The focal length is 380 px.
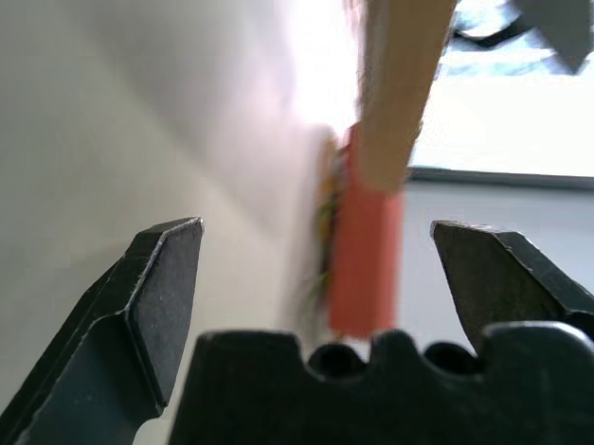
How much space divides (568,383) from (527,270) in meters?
0.03

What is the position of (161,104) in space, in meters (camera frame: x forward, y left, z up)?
(0.121, 0.044, 0.038)

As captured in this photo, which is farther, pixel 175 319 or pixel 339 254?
pixel 339 254

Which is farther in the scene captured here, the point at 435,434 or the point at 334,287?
the point at 334,287

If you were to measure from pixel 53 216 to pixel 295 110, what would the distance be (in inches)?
7.76

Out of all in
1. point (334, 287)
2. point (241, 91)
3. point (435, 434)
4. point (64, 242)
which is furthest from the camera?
point (334, 287)

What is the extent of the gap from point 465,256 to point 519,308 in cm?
2.1

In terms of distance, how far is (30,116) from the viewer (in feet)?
0.26

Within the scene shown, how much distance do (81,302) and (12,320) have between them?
0.03 metres

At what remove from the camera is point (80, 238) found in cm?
9.1

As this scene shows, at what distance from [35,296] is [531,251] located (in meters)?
0.10

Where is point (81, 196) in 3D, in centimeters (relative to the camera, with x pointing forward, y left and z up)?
(9.1, 5.3, 0.6)

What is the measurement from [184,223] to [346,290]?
0.27m

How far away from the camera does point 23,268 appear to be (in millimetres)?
78

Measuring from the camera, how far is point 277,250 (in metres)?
0.24

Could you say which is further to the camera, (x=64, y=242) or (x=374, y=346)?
(x=64, y=242)

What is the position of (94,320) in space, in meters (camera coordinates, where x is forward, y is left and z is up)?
(0.056, 0.031, -0.015)

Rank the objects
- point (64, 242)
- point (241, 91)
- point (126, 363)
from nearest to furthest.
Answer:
point (126, 363)
point (64, 242)
point (241, 91)

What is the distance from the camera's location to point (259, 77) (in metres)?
0.20

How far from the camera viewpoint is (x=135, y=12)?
0.351 feet

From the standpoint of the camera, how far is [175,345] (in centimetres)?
7.8

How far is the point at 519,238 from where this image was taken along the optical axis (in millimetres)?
75

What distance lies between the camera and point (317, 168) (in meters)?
0.32
